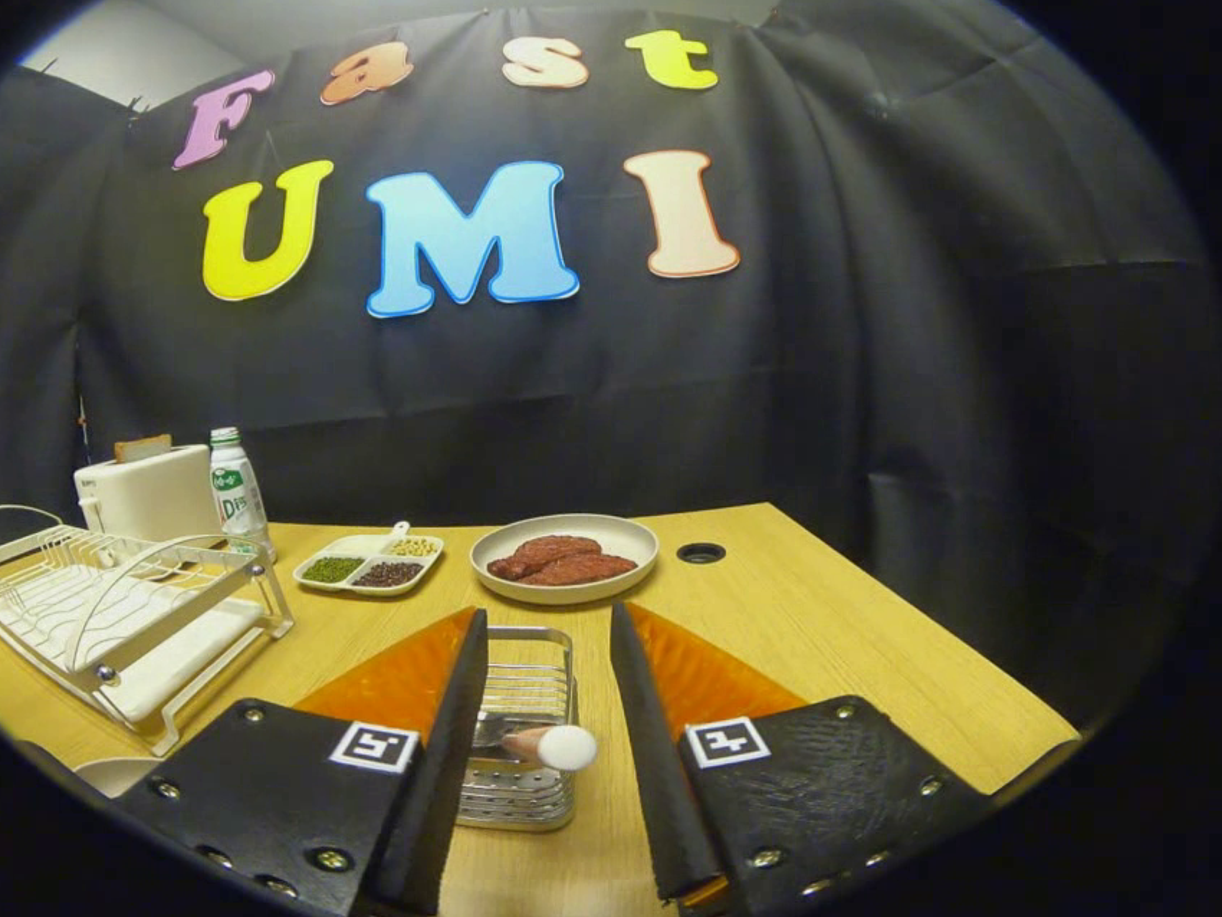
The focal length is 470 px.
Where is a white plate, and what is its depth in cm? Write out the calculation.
Pixel: (621, 535)
Endpoints: (470, 559), (656, 559)
Apparent size = 656 - 470 = 186 px
Real size ≈ 20.2 cm
Depth = focal length · real size / apparent size = 470 · 20.2 / 186 = 51.0 cm
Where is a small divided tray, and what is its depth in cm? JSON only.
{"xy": [365, 546], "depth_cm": 54.9}
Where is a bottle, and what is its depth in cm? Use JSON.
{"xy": [232, 470], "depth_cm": 46.9}
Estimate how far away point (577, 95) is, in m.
0.704
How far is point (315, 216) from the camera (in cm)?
69.7
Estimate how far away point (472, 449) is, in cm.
74.7
